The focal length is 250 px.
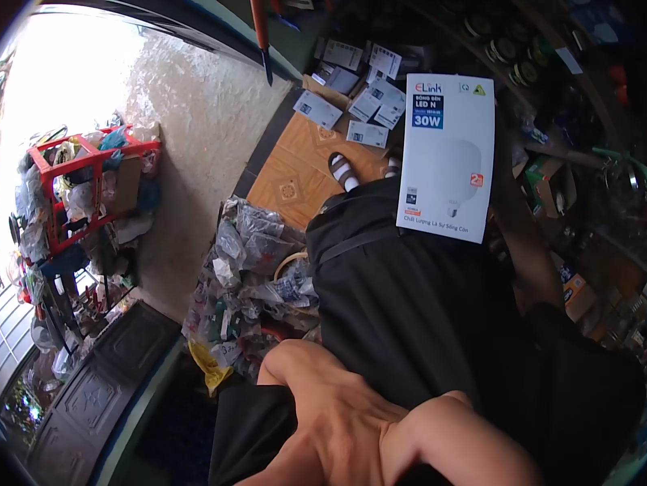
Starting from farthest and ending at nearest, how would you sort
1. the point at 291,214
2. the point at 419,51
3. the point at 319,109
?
the point at 291,214 → the point at 319,109 → the point at 419,51

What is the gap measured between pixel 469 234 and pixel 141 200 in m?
1.696

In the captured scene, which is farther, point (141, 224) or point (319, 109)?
point (141, 224)

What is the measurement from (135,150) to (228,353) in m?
1.462

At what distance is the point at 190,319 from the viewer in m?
1.687

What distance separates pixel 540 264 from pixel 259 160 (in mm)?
1317

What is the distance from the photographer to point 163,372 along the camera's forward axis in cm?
149.3

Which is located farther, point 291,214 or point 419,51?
point 291,214

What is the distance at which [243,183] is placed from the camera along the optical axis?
4.401ft

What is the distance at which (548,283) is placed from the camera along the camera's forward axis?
0.799 feet

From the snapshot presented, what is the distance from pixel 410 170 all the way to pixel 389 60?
69.5 cm

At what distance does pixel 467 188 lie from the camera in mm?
221

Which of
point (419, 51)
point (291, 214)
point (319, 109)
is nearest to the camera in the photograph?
point (419, 51)

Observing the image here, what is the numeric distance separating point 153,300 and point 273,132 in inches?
72.90

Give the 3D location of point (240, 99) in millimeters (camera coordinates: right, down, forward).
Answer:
(-463, -800, 1159)

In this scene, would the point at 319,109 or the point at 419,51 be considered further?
the point at 319,109

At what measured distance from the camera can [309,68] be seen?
83.4 centimetres

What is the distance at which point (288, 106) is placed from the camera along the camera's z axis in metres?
1.142

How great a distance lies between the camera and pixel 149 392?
1.285m

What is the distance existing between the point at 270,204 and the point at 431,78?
123.0cm

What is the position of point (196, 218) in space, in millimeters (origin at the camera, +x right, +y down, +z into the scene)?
(-880, -173, 1556)

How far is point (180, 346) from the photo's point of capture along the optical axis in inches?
68.77

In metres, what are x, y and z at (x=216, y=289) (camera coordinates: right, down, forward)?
(-0.682, 0.296, 1.465)
